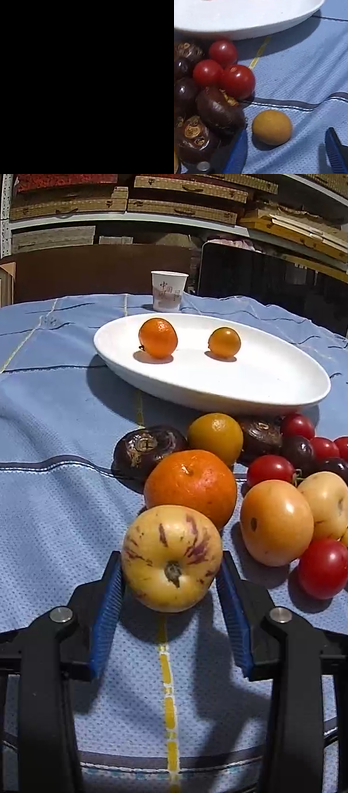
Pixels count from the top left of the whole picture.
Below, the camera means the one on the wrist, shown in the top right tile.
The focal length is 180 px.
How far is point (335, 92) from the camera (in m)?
0.162
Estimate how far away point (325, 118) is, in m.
0.145
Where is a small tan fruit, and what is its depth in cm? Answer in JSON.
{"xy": [272, 127], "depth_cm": 11.7}
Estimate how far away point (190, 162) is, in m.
0.101
